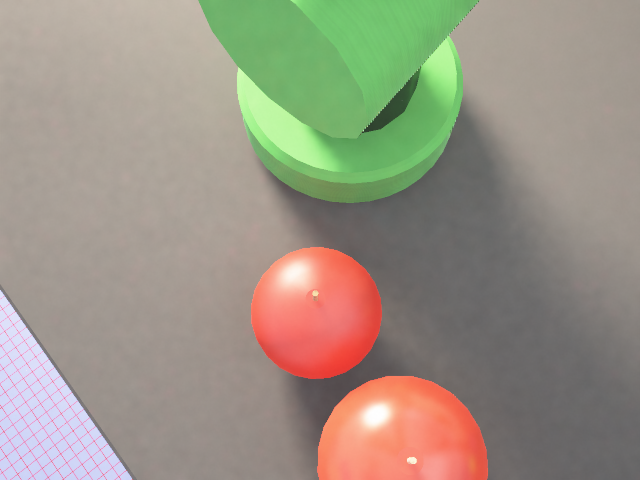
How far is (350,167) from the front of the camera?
346 millimetres

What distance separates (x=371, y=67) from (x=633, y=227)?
19.7 cm

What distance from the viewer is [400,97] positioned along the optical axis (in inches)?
13.18

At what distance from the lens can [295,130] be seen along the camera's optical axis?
1.157ft

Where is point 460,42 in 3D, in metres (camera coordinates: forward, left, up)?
(0.407, -0.081, 0.113)

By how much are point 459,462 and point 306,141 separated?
0.166 metres

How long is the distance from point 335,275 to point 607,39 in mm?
227

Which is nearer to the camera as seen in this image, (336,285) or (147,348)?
(336,285)

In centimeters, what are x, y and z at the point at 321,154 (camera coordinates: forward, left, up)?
(34.8, -0.1, 4.2)

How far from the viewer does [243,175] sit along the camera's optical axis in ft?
1.258

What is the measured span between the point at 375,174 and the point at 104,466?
1.043m

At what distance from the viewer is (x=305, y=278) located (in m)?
0.309

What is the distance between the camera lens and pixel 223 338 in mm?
356

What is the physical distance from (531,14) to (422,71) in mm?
98

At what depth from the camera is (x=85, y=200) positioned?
38.0 cm

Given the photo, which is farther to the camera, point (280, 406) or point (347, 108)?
point (280, 406)

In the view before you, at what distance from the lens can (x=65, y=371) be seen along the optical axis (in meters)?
0.352

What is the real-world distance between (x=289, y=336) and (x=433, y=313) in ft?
0.293

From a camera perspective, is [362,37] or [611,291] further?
[611,291]

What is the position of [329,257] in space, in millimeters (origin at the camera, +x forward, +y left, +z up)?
(318, -4, -8)

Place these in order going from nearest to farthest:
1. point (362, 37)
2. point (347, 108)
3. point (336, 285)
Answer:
1. point (362, 37)
2. point (347, 108)
3. point (336, 285)

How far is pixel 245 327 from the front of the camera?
1.174ft

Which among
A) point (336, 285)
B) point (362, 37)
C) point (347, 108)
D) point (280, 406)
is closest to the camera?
point (362, 37)
